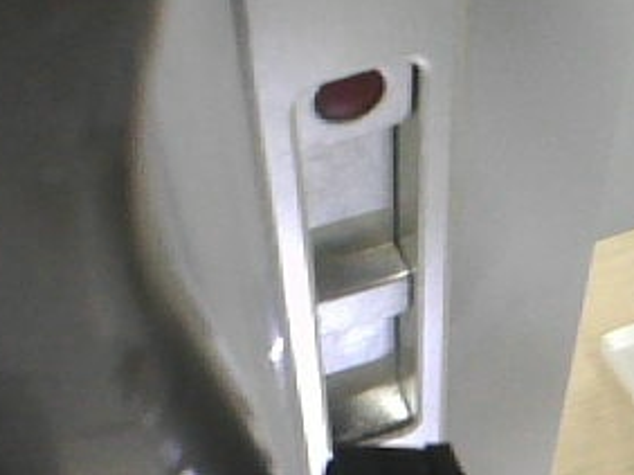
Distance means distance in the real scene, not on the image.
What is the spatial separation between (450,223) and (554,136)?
3.3 centimetres

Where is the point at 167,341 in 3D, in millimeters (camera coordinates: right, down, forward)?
(-10, 7, 76)

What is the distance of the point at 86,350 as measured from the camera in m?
0.07

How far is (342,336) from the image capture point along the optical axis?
254 millimetres

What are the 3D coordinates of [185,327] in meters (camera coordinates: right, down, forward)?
(-0.009, 0.007, 0.080)

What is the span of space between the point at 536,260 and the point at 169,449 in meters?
0.19

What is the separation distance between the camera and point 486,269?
26.3cm

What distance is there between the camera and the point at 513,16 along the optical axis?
0.23 metres

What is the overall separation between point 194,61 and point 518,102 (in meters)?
0.07

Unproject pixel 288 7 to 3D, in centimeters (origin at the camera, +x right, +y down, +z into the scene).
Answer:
(-0.4, -3.7, 17.8)

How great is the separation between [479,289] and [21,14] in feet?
0.73

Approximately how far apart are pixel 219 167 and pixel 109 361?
5.75 inches

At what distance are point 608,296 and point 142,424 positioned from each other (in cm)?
122.2

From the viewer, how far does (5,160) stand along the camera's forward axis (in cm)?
5.9

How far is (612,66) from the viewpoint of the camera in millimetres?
239

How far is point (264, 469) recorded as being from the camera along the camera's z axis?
101 mm

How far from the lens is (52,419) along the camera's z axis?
0.242 ft

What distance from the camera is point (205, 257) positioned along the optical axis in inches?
9.54
